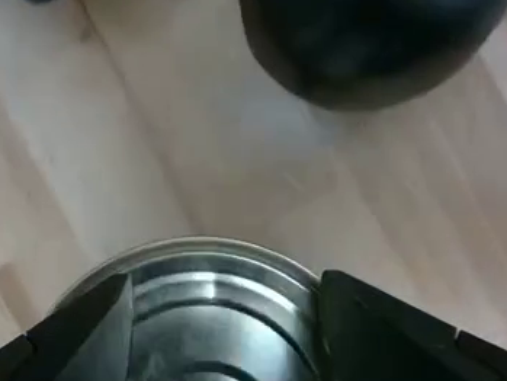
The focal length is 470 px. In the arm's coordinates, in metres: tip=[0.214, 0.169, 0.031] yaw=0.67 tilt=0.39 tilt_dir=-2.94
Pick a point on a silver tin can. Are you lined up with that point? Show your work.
Silver tin can: pixel (202, 352)
Where the gripper would land: (237, 297)
Offset right in the picture ≈ -0.006 m
Offset up in the picture ≈ -0.012 m
Picture right, in the arm's axes = (cos(yaw), sin(yaw)) = (cos(0.67), sin(0.67)) = (0.784, 0.621)
Picture up, in the arm's axes = (-sin(yaw), cos(yaw)) = (-0.621, 0.784)
Move = offset right · picture right + offset up · picture up = -0.006 · (0.784, 0.621) + (-0.012) · (-0.621, 0.784) = (0.003, -0.013) m
New position = tip + move = (0.214, 0.169) + (0.003, -0.013) = (0.217, 0.156) m
Distance to move = √(0.003² + (-0.013)²) = 0.013 m
Lined up (within 0.02 m)? 0.013 < 0.02, so yes
